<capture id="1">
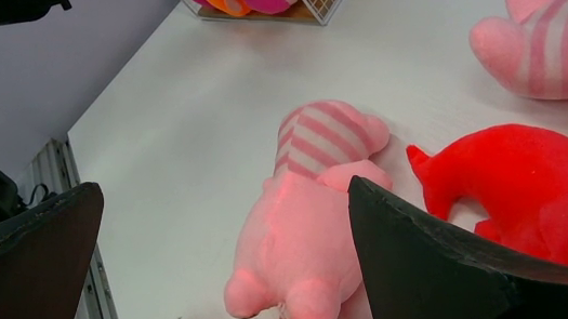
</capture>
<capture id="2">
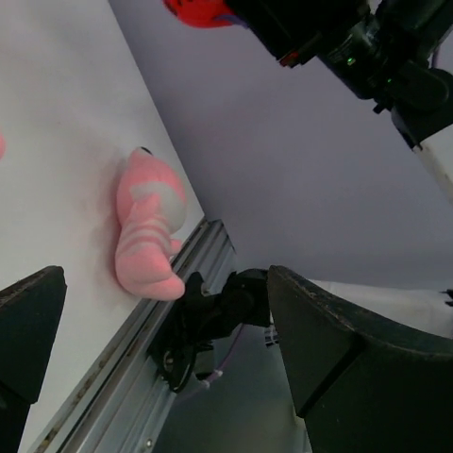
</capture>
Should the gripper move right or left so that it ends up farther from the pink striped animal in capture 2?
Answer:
right
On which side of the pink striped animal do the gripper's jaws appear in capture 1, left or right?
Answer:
left
